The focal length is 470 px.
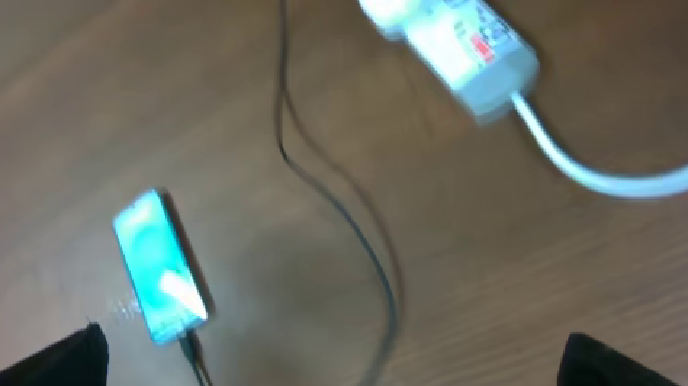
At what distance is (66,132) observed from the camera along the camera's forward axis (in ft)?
1.905

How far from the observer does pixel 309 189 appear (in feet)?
1.435

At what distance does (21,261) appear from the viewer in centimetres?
55.8

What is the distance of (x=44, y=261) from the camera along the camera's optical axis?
1.782ft

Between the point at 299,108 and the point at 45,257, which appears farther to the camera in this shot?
the point at 45,257

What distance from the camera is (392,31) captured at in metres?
0.407

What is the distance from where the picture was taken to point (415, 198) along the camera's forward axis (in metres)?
0.400

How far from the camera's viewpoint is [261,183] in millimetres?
458

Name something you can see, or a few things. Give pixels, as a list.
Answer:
- thick white cord [629, 186]

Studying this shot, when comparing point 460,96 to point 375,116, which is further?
point 375,116

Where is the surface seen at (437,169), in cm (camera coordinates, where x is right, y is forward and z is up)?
(7.9, 39.8, 2.0)

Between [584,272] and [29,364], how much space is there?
13.80 inches

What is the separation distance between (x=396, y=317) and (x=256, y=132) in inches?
8.92

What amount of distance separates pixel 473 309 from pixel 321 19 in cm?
31.4

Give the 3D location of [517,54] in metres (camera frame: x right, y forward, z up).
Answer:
(0.138, 0.373, 0.110)

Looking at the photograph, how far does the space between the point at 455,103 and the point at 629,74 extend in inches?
5.18

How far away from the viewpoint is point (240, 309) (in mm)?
436

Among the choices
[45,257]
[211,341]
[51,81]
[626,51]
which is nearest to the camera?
[626,51]
